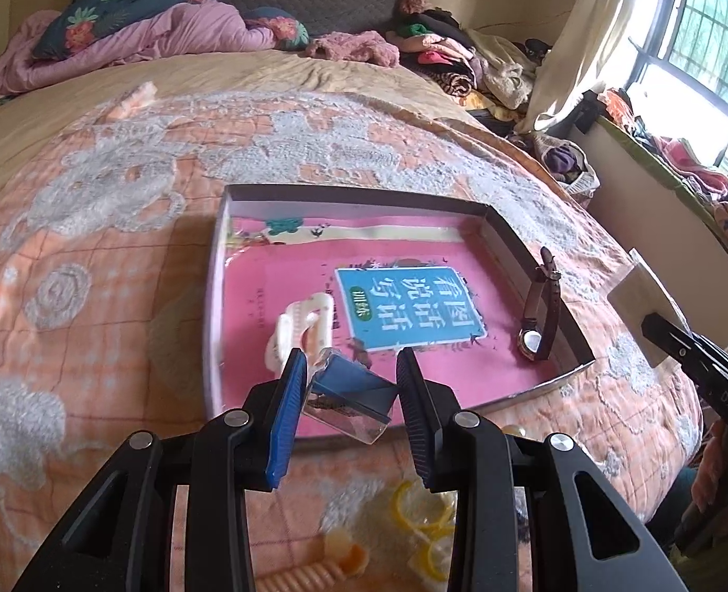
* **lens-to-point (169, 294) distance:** 0.217m
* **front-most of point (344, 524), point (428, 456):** Point (428, 456)
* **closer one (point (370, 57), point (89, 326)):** Point (89, 326)
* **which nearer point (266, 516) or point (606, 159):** Point (266, 516)
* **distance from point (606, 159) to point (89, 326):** 2.109m
